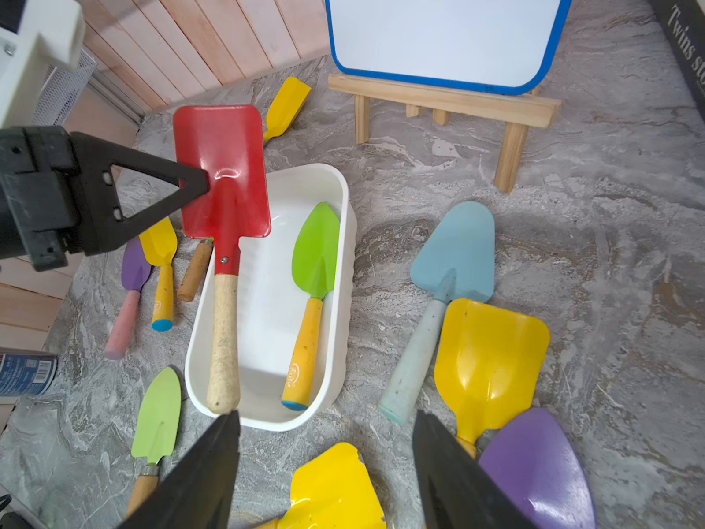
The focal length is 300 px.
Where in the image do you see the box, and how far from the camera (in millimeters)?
[271, 329], 343 millimeters

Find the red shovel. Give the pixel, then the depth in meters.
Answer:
(222, 183), 0.215 meters

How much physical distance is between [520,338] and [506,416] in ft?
0.186

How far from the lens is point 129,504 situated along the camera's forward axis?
0.982ft

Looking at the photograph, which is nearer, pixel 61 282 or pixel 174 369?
pixel 174 369

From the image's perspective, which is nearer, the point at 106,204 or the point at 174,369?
the point at 106,204

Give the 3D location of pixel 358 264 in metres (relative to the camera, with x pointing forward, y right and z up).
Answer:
(0.338, 0.004, 0.001)

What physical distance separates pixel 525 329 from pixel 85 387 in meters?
0.588

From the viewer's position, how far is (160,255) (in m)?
0.451

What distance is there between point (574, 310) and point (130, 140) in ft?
2.925

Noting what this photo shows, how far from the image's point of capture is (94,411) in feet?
1.315

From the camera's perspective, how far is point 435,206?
0.328m

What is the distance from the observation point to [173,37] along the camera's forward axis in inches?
21.10

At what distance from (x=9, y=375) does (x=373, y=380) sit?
560 millimetres

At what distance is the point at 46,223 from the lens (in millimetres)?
133

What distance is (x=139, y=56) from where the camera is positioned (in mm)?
576

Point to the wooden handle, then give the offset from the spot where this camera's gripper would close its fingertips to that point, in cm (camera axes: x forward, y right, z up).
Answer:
(224, 338), offset (9.7, -7.9, 0.3)

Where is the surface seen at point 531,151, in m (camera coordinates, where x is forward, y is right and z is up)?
(0.311, 0.178, 0.106)

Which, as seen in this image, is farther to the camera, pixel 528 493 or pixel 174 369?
pixel 174 369

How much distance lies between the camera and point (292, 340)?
0.329 metres
